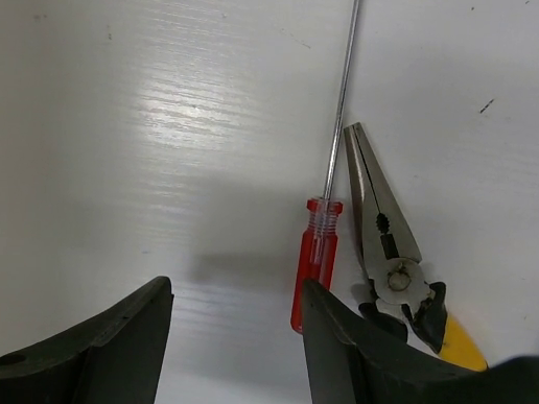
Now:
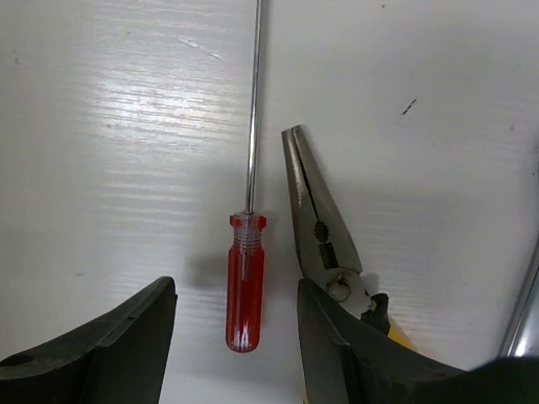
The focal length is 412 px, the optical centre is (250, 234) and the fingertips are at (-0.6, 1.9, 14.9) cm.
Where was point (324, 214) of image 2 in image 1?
[385, 207]
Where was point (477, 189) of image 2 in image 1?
out of view
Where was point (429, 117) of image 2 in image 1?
[506, 117]
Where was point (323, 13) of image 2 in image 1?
[413, 10]
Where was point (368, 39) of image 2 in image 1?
[454, 38]
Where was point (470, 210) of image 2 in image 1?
[533, 208]
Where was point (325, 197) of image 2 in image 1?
[385, 191]
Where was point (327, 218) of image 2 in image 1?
[388, 211]
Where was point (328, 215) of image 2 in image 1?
[389, 208]
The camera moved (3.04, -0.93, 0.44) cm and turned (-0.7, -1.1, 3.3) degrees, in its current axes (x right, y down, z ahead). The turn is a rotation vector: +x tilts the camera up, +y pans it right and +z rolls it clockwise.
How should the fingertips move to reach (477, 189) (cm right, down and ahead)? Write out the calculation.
Same point in image 1: out of view, so can't triangulate
Estimated depth ≈ 14.5 cm
Right of the camera = (x - centre x) × depth / focal length = (477 - 250) × 14.5 / 412 = 8.0 cm
Down from the camera = (y - centre y) × depth / focal length = (189 - 234) × 14.5 / 412 = -1.6 cm
Offset = (right, down, depth) - fingertips = (8.0, -1.6, 14.5) - (-0.6, 1.9, 14.9) = (8.6, -3.5, -0.4) cm
Is that point where the fingertips would close? no
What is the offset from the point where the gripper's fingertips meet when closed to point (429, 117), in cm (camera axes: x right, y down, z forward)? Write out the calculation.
Same point in image 1: (506, 117)
Lens distortion: small
Corrected for the turn = (506, 117) rotated by (0.7, 1.1, -3.3) degrees = (511, 95)
Shift in x = 511 - 429 = 82 px
Pixels from centre = 511 - 250 = 261 px
Depth = (focal length × move right - pixels from centre × move ahead) / shift = (412 × 3.04 - 261 × 0.44) / 82 = (1252.48 - 114.84) / 82 = 1137.64 / 82 = 13.9 cm
Right of the camera = (x - centre x) × depth / focal length = (429 - 250) × 13.9 / 412 = 6.0 cm
Down from the camera = (y - centre y) × depth / focal length = (117 - 234) × 13.9 / 412 = -3.9 cm
Offset = (right, down, depth) - fingertips = (6.0, -3.9, 13.9) - (-0.6, 1.9, 14.9) = (6.6, -5.8, -1.0) cm
Is that point where the fingertips would close? no
